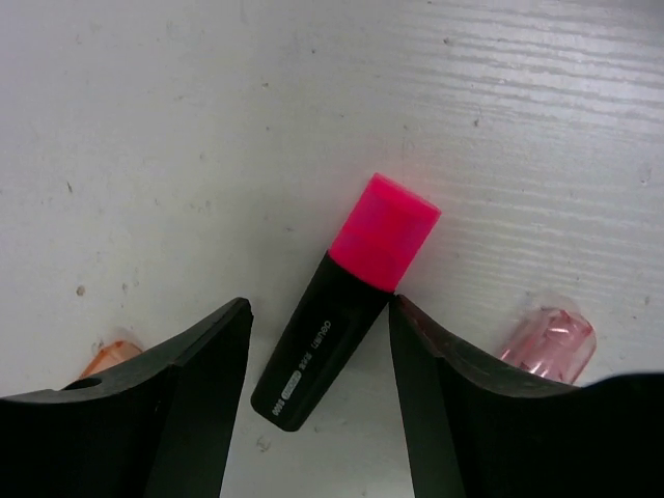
Right or left: which way to slide the gripper toward the pink cap at x=388, y=225? Answer in a sentence.
To reach the pink cap at x=388, y=225, the hand has to go right.
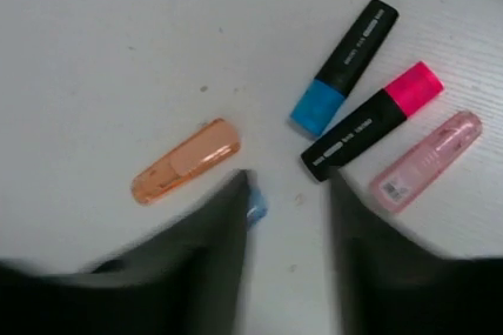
Right or left: which way to slide the gripper toward the pink cap at x=416, y=87? Answer in a sentence.
To reach the pink cap at x=416, y=87, the hand has to go right.
